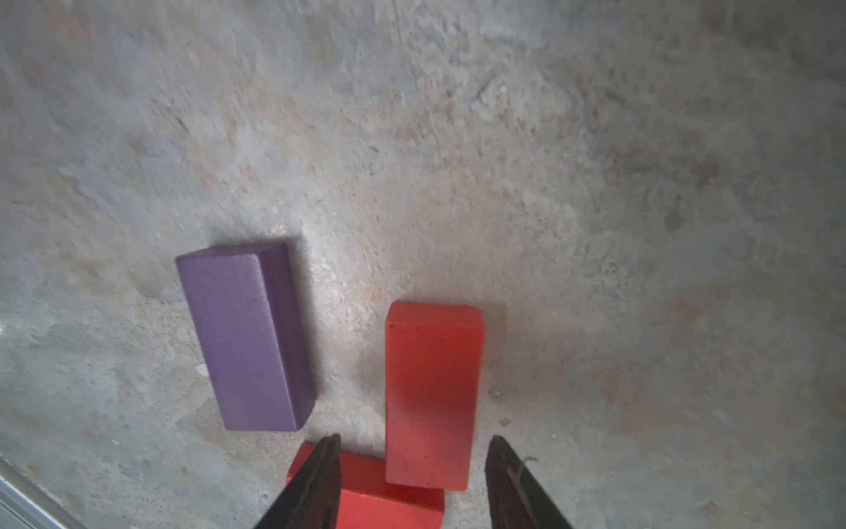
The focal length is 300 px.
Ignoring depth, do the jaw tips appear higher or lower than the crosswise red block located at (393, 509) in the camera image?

higher

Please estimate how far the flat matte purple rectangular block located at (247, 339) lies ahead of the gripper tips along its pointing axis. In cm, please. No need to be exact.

2 centimeters

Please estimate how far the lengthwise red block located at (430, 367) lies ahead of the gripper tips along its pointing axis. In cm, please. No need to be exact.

1 centimeter

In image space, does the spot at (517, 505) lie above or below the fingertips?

below

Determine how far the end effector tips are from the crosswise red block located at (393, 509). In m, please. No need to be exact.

0.04 meters

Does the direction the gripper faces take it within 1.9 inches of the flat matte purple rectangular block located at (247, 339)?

no

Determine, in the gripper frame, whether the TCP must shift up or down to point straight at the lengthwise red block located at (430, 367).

up

